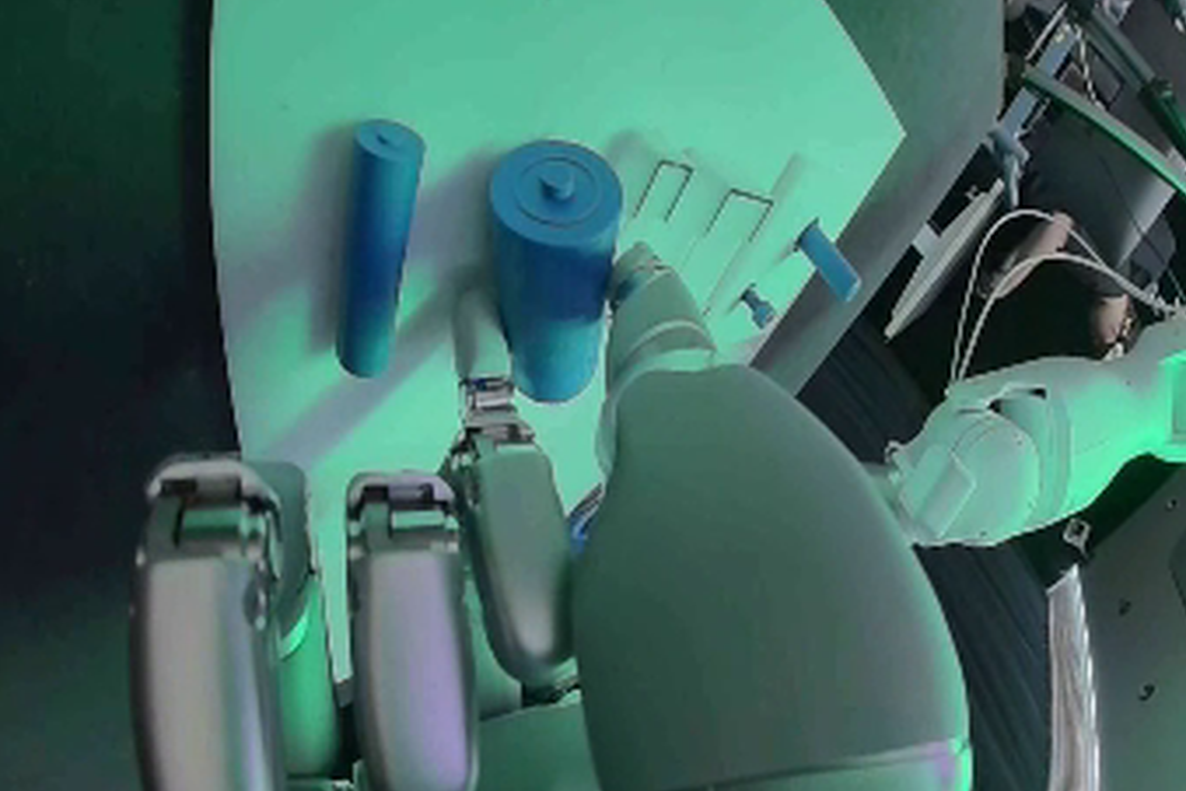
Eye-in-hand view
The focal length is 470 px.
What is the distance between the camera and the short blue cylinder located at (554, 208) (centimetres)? approx. 10.5 centimetres
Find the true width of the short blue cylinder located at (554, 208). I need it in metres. approx. 0.029 metres
